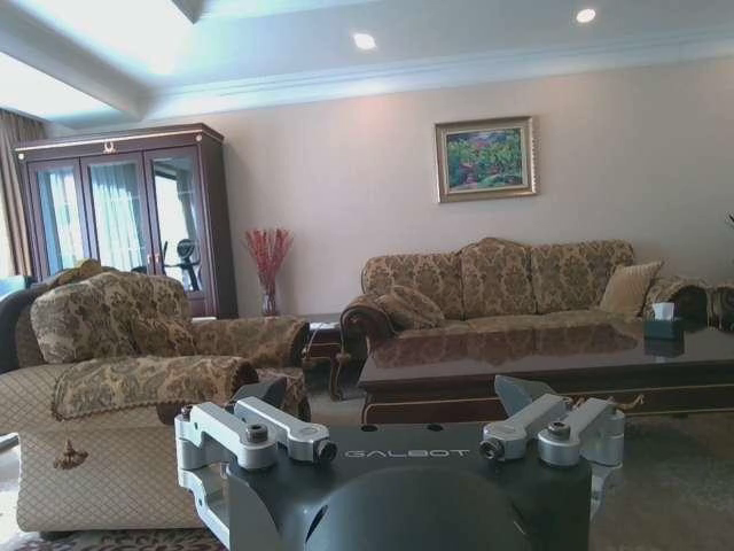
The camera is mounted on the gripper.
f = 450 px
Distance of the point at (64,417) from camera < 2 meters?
yes
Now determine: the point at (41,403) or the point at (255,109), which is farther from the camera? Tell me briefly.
Farther: the point at (255,109)
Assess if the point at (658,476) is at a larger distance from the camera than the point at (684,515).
yes
